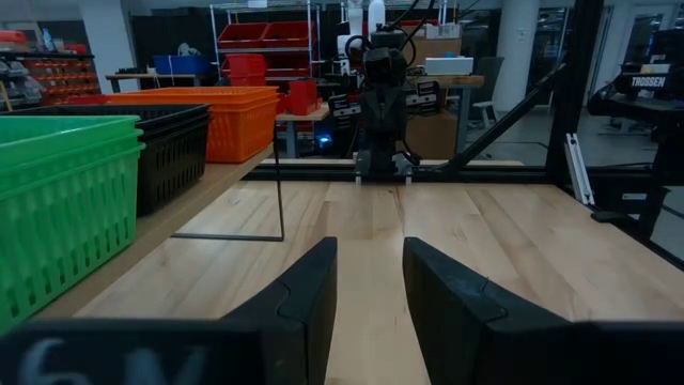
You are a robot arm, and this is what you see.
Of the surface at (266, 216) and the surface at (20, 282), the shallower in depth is the surface at (20, 282).
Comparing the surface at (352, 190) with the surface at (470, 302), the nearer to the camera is the surface at (470, 302).
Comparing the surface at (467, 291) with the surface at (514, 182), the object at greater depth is the surface at (514, 182).
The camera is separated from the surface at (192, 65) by 426 cm.
